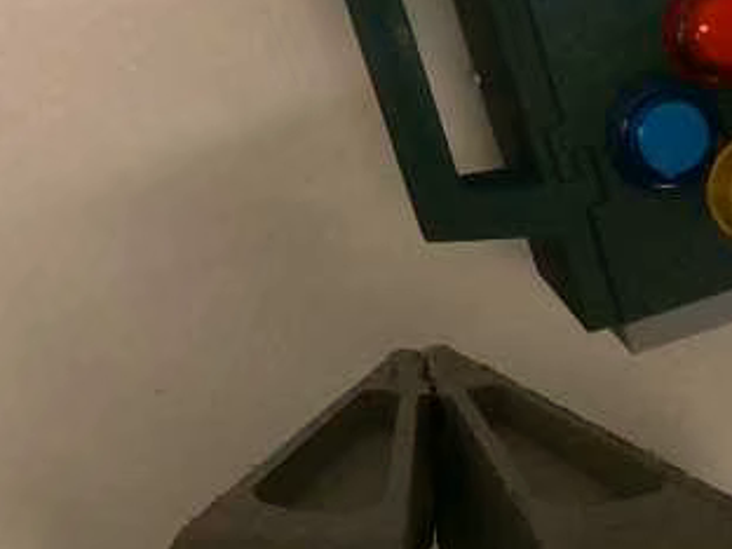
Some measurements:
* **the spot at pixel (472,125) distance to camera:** 342 millimetres.
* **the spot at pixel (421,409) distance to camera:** 117 millimetres.
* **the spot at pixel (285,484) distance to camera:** 95 millimetres.
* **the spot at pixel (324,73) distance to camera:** 355 millimetres.
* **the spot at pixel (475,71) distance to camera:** 311 millimetres.
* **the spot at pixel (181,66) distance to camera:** 352 millimetres.
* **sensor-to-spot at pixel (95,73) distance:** 350 millimetres.
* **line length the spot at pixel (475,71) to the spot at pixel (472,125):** 34 millimetres.
